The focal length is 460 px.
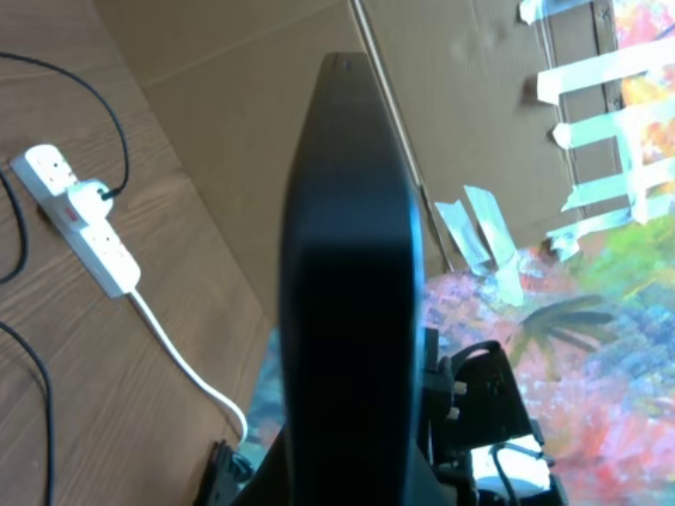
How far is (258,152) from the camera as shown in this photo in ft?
3.055

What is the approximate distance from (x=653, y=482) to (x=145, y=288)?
1.503m

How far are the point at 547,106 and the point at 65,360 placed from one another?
89.3 centimetres

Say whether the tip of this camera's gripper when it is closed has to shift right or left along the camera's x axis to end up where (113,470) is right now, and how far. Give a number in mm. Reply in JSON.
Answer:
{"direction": "left", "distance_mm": 257}

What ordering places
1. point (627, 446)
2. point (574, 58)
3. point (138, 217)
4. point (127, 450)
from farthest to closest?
point (627, 446)
point (574, 58)
point (138, 217)
point (127, 450)

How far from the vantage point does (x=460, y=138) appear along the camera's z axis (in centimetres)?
90.5

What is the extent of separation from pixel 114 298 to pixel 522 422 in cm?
54.1

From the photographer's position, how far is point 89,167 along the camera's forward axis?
26.18 inches

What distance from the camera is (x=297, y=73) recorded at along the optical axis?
86.6 centimetres

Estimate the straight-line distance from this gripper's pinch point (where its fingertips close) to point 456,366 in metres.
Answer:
0.217

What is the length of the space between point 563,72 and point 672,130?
26.7cm

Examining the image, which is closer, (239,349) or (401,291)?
(401,291)

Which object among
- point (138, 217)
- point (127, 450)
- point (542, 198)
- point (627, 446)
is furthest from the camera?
point (627, 446)

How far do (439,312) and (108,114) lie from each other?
79.2 centimetres

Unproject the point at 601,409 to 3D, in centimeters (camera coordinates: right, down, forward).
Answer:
(71.1, 42.2, 119.5)

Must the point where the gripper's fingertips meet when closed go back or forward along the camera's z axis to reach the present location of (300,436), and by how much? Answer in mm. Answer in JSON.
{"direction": "back", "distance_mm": 44}

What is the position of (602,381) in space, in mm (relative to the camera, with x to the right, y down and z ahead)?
(689, 334, 1154)

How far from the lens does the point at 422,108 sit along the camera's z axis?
88.3cm

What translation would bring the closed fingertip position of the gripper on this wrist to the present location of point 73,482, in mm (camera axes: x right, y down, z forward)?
(-272, 202, 378)

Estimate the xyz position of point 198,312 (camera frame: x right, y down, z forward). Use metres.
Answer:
(-0.242, 0.105, 0.811)

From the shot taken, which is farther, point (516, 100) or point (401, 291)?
point (516, 100)

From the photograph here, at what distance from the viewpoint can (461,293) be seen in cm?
106.0

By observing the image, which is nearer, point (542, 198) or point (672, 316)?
point (542, 198)

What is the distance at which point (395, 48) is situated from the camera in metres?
0.840

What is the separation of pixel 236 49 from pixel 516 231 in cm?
67.9

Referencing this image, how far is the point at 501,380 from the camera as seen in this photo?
0.280 metres

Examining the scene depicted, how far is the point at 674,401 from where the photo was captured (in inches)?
45.98
